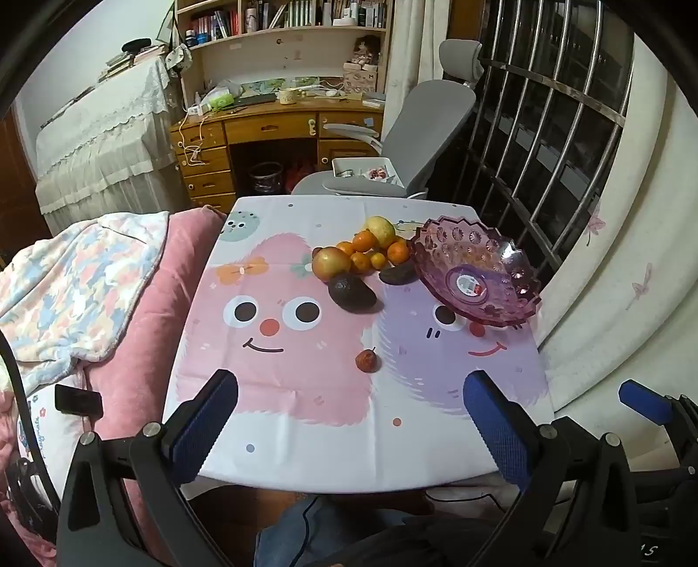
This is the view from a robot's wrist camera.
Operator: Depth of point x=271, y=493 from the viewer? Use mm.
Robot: about 753 mm
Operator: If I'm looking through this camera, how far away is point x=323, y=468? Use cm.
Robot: about 30.1 cm
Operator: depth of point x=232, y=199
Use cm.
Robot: about 148.8 cm
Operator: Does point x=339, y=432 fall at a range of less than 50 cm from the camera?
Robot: yes
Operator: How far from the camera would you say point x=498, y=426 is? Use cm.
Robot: about 7.5 cm
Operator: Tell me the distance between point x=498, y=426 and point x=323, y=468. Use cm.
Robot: about 31.3 cm
